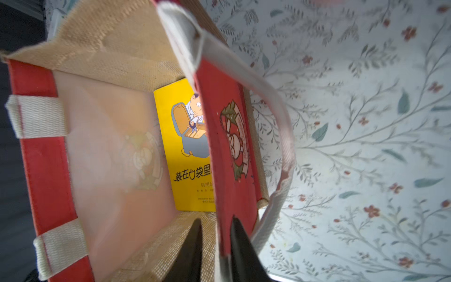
**Question:** To slide the bag at [107, 142] toward the centre of the photo, which side of it should you push on, left or right?
**Answer:** Left

**Question:** To centre the bag at [107, 142] by trimming the frame, which side should I trim, right or left?
**Answer:** Right

